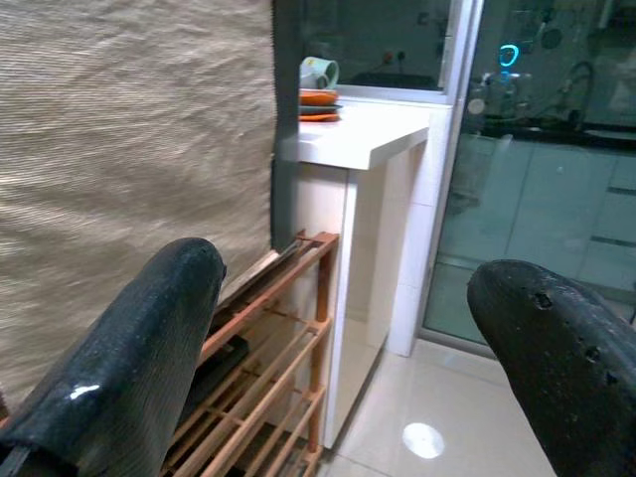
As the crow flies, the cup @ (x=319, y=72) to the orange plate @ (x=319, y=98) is 8 centimetres.
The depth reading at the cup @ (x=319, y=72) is 100 centimetres.
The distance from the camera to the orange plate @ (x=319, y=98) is 97 centimetres.
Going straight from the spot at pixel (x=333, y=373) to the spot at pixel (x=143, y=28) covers 72 centimetres.
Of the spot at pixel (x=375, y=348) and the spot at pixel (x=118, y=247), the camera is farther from the spot at pixel (x=375, y=348).
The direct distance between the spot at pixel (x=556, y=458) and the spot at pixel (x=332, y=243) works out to 62 centimetres.
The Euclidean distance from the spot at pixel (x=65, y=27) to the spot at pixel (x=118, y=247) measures 15 centimetres.
